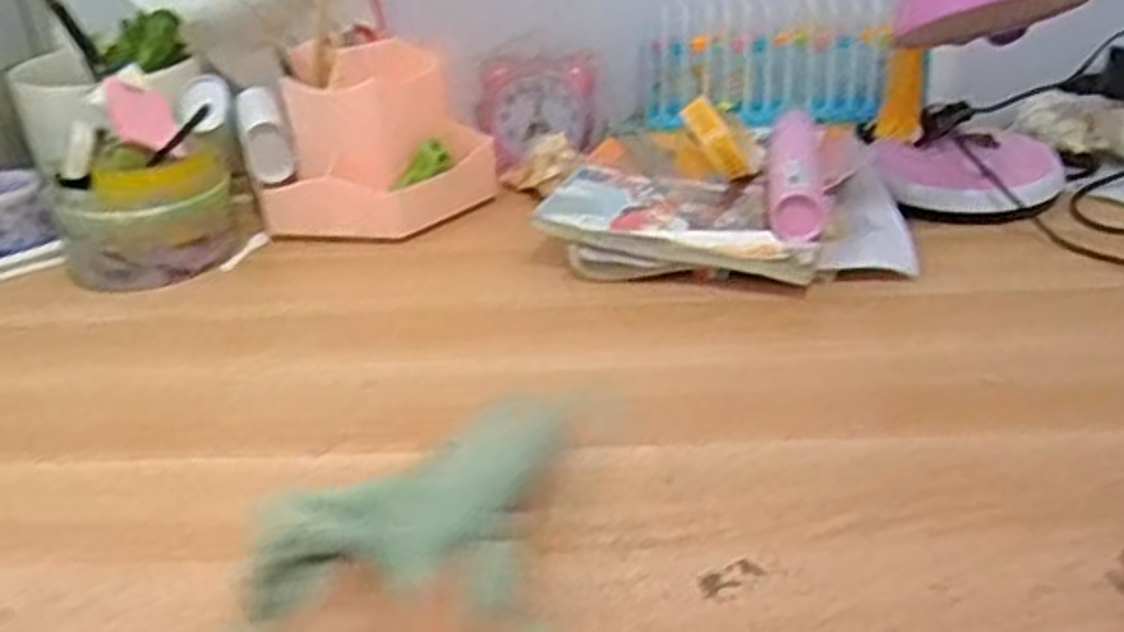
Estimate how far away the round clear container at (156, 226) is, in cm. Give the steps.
Edges: (61, 248), (236, 205)
Real span ~ 12.7 cm
Span in pixels = sqrt((236 - 61)**2 + (248 - 205)**2) = 180 px
Focal length ~ 1070 px
Depth = focal length * real span / span in pixels = 1070 * 12.7 / 180 = 75.5 cm
